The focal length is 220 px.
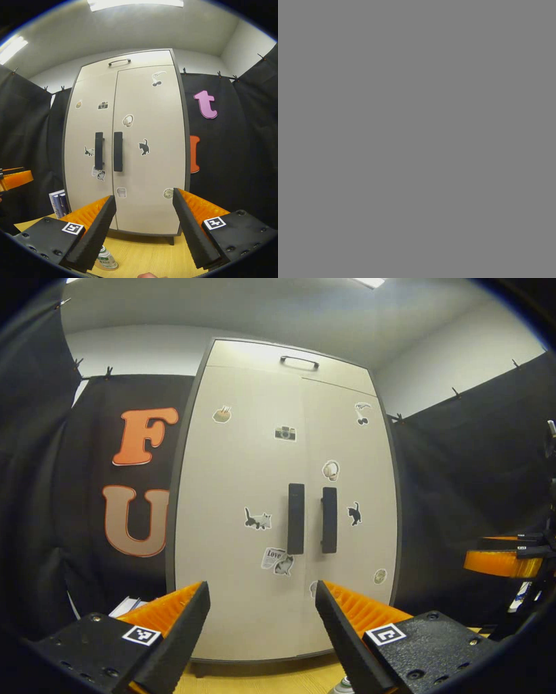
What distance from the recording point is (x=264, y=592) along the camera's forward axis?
37.0 centimetres

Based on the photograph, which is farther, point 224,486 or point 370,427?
point 370,427

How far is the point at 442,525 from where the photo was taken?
0.856m

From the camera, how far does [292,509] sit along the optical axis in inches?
14.53

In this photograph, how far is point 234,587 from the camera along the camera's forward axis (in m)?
0.359

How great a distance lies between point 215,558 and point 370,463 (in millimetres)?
419

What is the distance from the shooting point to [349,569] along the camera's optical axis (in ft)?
1.373

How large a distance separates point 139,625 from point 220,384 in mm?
532

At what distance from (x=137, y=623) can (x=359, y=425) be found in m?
0.585

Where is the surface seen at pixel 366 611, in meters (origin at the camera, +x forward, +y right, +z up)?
(0.095, 0.051, -0.080)

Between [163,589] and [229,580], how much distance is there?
1.926 feet

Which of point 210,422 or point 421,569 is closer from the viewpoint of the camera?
point 210,422

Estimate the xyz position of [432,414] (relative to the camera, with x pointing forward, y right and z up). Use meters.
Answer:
(0.936, 0.889, 0.447)

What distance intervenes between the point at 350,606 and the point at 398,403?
1.759 metres

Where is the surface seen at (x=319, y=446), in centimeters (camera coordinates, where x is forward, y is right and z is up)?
(47.0, 9.5, 10.1)

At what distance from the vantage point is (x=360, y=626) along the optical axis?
8.1 cm

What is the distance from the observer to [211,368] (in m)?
0.467

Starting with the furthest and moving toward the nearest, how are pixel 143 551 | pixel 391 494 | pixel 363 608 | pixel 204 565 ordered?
1. pixel 143 551
2. pixel 391 494
3. pixel 204 565
4. pixel 363 608

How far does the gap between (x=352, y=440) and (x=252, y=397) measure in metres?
0.265

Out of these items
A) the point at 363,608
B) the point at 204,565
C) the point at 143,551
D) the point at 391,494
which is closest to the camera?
the point at 363,608

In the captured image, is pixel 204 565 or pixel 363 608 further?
pixel 204 565

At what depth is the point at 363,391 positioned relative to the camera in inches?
22.05

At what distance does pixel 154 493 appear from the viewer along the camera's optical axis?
77.0cm
